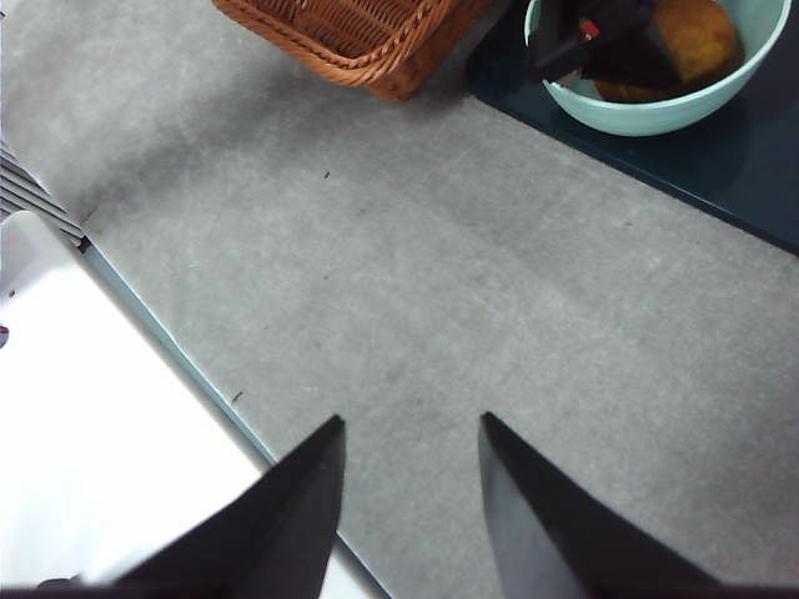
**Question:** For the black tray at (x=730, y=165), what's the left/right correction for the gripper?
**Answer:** Roughly 165 mm right for the black tray at (x=730, y=165).

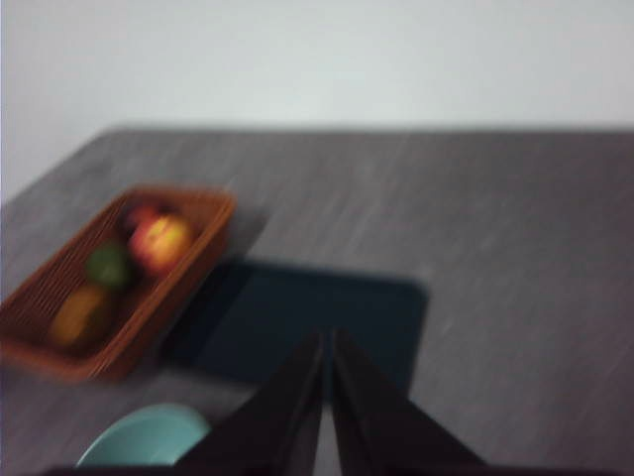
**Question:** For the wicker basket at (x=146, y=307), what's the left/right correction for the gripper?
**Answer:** Roughly 183 mm left for the wicker basket at (x=146, y=307).

